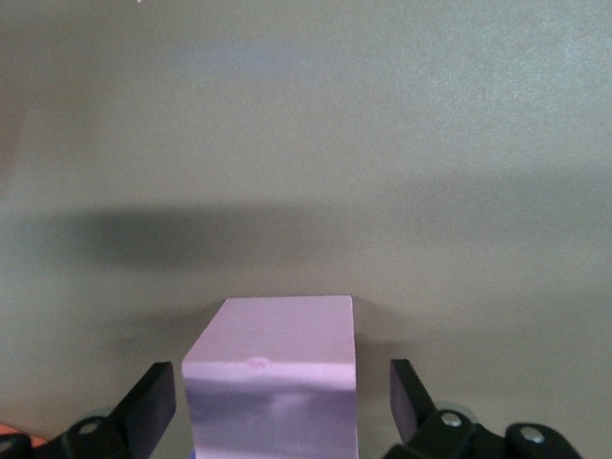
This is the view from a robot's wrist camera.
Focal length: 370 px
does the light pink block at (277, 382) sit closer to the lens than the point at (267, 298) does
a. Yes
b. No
a
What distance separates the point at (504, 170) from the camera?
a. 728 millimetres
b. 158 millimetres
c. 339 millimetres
b
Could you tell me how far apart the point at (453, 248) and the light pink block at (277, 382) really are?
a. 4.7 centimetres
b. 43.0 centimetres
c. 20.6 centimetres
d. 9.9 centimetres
d
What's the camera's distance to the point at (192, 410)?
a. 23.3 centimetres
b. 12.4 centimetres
b
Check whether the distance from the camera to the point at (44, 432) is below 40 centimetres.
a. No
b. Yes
b
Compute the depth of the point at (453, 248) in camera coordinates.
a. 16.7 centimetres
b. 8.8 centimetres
a
